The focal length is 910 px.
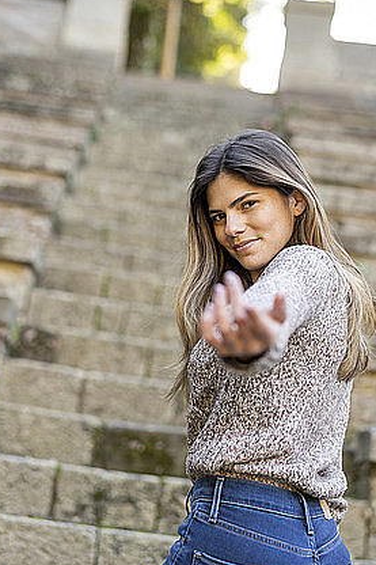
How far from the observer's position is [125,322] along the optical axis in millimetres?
4471

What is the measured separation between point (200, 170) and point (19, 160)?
3982 mm

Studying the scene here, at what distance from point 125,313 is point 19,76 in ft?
14.1

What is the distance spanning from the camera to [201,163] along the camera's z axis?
1.94m

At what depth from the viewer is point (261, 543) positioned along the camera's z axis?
159 centimetres

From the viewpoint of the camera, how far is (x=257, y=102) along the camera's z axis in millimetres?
9038

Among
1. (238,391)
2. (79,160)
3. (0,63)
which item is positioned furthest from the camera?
(0,63)

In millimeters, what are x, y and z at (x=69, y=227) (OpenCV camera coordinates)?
(-713, -333, 5522)

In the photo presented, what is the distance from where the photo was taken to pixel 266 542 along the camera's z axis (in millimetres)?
1595

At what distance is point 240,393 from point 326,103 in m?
6.98

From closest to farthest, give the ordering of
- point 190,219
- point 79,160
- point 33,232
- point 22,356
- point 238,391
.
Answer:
point 238,391, point 190,219, point 22,356, point 33,232, point 79,160

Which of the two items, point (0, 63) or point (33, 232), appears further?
point (0, 63)

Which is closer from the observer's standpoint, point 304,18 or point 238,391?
point 238,391

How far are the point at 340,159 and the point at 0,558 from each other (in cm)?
441

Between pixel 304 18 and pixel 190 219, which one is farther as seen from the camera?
pixel 304 18

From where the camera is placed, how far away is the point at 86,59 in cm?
967

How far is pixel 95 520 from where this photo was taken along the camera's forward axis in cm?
323

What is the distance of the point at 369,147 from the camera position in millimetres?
6935

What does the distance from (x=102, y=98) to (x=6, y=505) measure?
529 cm

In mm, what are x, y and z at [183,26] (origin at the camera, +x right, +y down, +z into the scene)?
(-88, -5400, 19066)

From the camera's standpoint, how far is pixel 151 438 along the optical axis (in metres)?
3.51

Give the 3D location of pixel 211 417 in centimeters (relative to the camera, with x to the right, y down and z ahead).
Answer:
(4, 25, 170)

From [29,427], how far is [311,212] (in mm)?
2016
